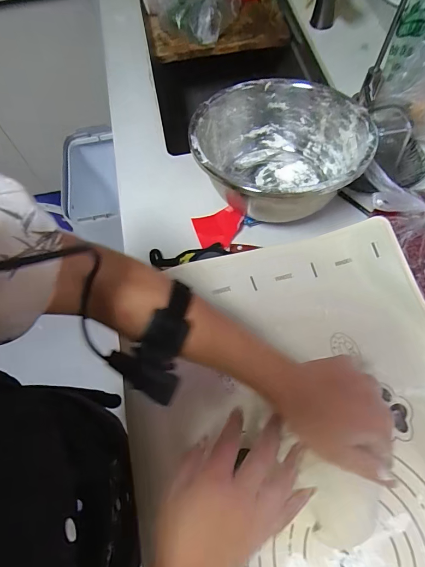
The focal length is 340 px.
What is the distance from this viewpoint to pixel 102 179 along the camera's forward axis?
842 millimetres

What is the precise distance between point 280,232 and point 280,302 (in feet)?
0.417

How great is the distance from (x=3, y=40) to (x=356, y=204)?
3.553ft

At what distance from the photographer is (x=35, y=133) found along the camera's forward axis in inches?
47.70

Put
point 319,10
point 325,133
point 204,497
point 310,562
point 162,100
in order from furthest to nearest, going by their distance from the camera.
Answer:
point 162,100
point 319,10
point 325,133
point 310,562
point 204,497

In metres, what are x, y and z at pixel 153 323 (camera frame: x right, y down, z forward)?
(-0.053, 0.036, 0.306)

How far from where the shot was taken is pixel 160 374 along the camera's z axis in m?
0.320

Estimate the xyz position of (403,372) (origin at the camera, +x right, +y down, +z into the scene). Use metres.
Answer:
(0.250, 0.117, 0.447)

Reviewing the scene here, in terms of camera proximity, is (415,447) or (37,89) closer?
(415,447)

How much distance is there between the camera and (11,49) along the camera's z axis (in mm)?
988

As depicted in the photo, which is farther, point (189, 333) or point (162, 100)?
point (162, 100)

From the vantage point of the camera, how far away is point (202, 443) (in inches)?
12.78

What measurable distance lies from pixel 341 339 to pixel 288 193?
0.691 ft

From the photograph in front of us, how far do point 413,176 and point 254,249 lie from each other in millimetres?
292

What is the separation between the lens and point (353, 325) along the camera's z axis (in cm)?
47.8

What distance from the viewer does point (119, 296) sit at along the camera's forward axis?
0.298m

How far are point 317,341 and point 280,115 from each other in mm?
382

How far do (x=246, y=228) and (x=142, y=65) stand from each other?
1.706 feet

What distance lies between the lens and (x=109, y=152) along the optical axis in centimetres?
80.3

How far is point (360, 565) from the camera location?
36.6 cm

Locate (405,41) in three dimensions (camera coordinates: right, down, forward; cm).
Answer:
(29.5, -37.0, 52.4)

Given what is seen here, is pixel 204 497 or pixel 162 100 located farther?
pixel 162 100

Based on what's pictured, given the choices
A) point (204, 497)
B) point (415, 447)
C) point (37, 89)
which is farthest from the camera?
point (37, 89)
